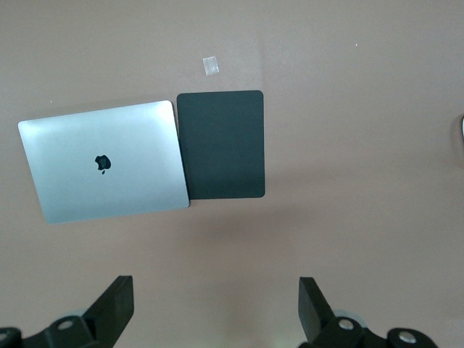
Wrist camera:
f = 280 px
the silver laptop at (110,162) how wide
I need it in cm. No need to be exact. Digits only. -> 21
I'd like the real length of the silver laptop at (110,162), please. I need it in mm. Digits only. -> 299
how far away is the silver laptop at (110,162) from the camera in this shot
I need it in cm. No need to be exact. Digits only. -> 54
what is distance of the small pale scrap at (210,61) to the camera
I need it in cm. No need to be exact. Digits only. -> 51
